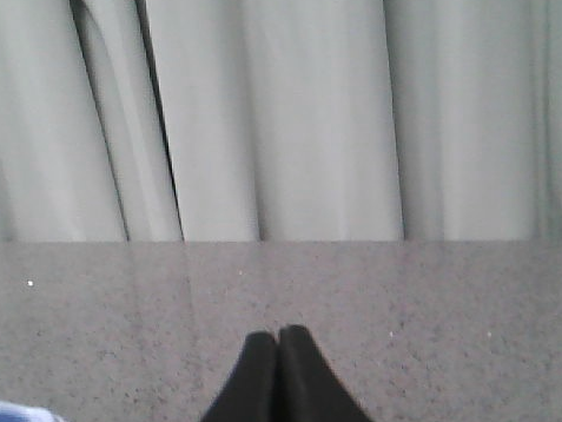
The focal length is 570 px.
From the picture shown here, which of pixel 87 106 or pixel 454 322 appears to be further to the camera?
pixel 87 106

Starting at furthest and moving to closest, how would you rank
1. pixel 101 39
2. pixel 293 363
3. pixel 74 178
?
pixel 74 178 > pixel 101 39 > pixel 293 363

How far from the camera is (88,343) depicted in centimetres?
48.5

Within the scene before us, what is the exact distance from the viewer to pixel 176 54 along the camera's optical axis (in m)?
0.629

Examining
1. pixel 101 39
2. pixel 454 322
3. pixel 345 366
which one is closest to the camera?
pixel 345 366

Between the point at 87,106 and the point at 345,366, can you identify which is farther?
the point at 87,106

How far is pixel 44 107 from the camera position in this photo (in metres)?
0.689

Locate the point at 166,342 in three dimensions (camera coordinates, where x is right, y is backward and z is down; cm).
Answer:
(-9.4, -47.4, 10.8)

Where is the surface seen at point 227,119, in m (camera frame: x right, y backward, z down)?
(-0.059, -0.645, -0.102)

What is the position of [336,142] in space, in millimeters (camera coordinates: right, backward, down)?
(60, -627, -75)

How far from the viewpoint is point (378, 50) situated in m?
0.592

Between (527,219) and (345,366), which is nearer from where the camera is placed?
(345,366)

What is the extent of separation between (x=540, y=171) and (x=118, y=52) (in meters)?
0.473

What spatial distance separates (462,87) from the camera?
585mm

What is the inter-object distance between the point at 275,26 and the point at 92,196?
30.1 centimetres

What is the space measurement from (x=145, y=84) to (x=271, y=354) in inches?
23.58

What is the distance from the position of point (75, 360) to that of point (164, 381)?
0.290 feet

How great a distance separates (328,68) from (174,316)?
298 mm

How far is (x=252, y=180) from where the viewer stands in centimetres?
67.5

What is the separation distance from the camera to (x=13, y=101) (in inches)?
28.56

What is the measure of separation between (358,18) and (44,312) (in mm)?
419

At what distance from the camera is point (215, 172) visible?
66.5 centimetres

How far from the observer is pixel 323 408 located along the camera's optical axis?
0.271ft
